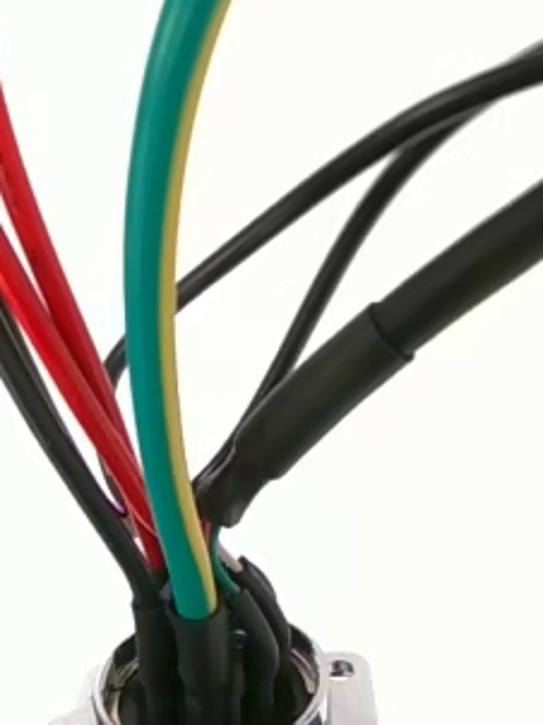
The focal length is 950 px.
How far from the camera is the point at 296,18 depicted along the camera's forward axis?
291mm

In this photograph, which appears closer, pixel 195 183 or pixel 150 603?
pixel 150 603

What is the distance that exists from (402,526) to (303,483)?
32 millimetres

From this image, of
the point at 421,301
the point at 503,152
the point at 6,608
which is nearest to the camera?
the point at 421,301

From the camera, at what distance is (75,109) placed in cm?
31.6

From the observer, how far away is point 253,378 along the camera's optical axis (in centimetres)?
28.8

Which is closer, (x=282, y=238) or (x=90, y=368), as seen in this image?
(x=90, y=368)

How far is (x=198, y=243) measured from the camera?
297 mm

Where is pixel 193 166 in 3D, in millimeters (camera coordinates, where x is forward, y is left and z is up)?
(299, 25, 62)

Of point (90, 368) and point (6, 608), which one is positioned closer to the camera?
point (90, 368)

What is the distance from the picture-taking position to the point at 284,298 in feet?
0.94

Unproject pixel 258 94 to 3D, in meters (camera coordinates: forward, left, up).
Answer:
(0.294, 0.004, 0.084)

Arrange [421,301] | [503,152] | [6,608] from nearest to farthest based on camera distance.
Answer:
[421,301], [503,152], [6,608]

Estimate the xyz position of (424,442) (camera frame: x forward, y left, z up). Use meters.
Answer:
(0.269, -0.043, -0.023)

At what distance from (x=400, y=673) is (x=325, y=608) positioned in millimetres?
27

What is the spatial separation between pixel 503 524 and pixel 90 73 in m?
0.20

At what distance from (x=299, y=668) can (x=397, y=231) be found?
19.7 cm

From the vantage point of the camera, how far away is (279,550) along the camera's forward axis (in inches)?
11.08

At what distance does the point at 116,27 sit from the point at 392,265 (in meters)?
0.13

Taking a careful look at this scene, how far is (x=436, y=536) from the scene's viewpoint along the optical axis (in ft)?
0.87

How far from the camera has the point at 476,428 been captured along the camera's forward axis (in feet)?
0.87

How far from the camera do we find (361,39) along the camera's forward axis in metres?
0.28

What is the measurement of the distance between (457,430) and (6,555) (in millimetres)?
156
